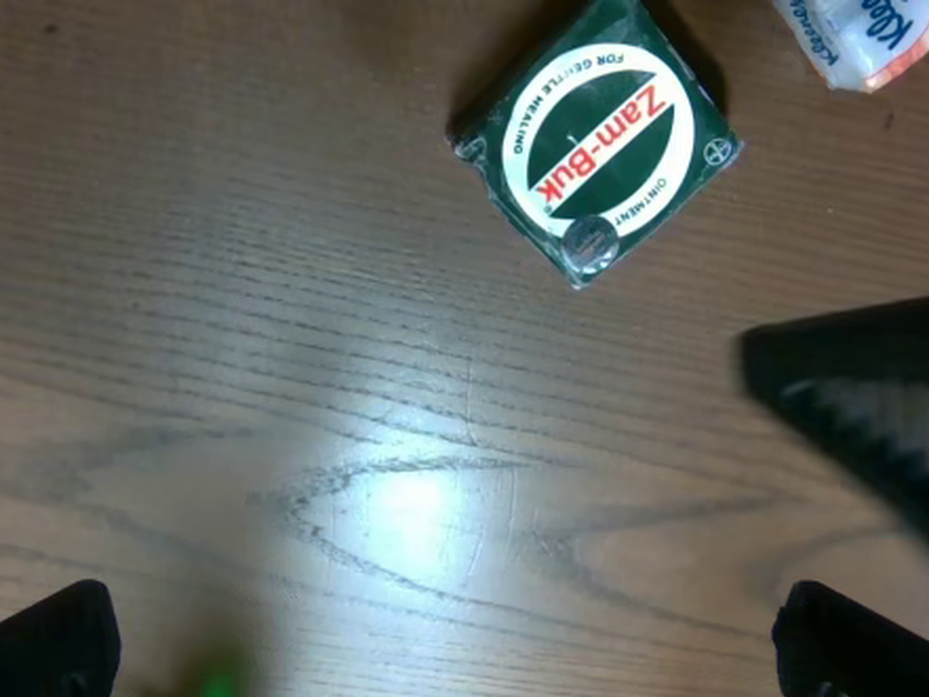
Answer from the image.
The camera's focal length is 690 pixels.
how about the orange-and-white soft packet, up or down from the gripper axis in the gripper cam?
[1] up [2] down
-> 1
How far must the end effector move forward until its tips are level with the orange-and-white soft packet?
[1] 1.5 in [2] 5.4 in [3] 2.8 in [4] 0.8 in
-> 2
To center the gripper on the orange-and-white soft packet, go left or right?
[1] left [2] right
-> 2
